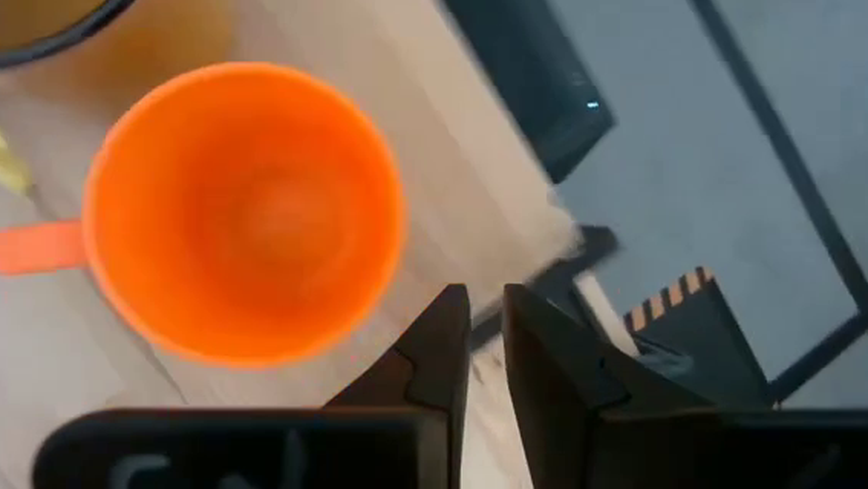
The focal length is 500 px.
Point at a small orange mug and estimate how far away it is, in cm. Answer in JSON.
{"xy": [244, 213], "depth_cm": 17.1}
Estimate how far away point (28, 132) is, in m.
0.208
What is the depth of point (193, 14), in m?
0.219
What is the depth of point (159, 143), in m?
0.140
